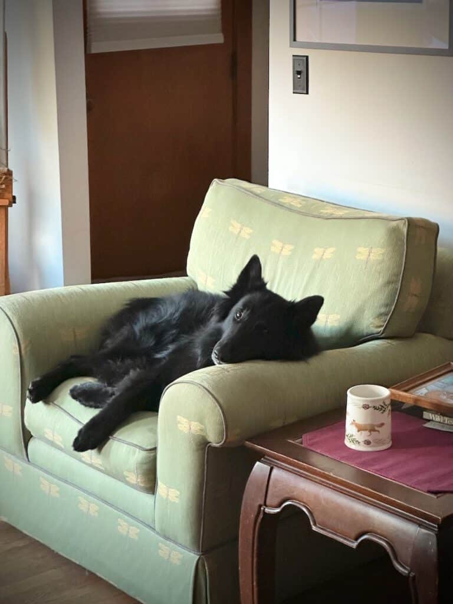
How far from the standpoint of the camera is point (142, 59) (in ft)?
16.3

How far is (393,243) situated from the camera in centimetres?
239

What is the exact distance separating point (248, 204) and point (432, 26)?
2.41 feet

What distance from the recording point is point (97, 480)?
2379 millimetres

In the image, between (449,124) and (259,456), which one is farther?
(449,124)

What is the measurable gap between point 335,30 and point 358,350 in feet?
3.86

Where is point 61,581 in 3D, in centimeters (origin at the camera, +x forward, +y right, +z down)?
(247, -44, 74)

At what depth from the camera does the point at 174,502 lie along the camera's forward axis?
2.14 meters

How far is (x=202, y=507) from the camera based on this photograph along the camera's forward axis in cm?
211

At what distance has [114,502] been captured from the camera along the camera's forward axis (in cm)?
234

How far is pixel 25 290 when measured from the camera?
498 centimetres

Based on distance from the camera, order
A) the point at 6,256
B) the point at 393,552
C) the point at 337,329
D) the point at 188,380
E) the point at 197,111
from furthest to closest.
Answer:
the point at 197,111 → the point at 6,256 → the point at 337,329 → the point at 188,380 → the point at 393,552

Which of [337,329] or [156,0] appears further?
[156,0]

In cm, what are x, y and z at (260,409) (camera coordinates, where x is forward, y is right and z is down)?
(205, 7, 24)

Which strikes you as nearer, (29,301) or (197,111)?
(29,301)

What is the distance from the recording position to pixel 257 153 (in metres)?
5.49

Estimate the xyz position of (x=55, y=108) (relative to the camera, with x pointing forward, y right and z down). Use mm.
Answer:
(4500, -827, -936)

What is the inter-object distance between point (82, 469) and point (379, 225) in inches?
39.4

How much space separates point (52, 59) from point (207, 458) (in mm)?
2915

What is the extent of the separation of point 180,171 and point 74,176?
33.7 inches

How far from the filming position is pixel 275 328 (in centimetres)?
224

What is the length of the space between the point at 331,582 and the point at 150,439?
2.08 ft

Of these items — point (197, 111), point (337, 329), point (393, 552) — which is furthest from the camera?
point (197, 111)
